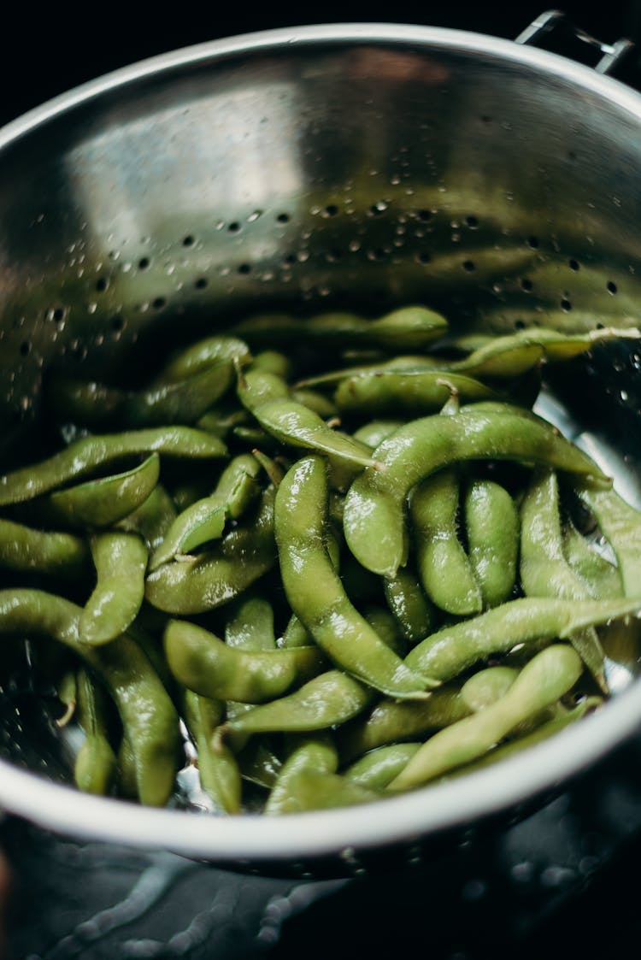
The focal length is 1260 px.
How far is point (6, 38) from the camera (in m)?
0.346
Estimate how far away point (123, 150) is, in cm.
28.4
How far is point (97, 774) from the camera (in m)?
0.251
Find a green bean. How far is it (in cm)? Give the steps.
Pixel: (436, 454)
Endpoints: (344, 520), (545, 421)
Size in pixels = √((545 - 344)² + (520 - 421)²) = 224 px
Actual size ≈ 4.8 cm
Distance = focal length · actual size / size in pixels = 1260 · 4.8 / 224 = 27.0 cm
